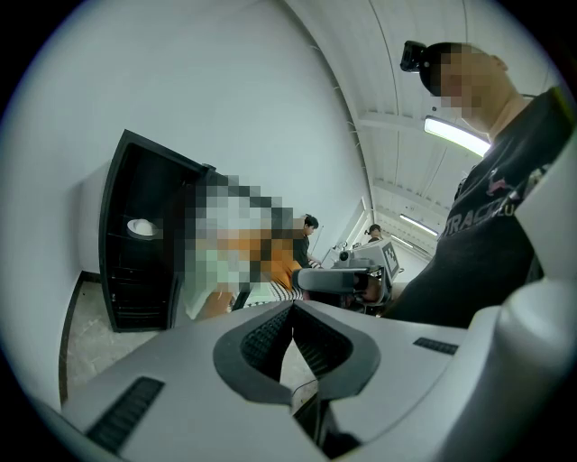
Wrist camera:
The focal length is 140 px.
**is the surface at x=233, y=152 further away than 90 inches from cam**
No.

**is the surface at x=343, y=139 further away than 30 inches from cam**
Yes.

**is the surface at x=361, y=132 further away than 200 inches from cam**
No.

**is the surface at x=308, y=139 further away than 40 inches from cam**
Yes.

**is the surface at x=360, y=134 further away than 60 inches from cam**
Yes.

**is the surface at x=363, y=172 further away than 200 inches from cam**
No.

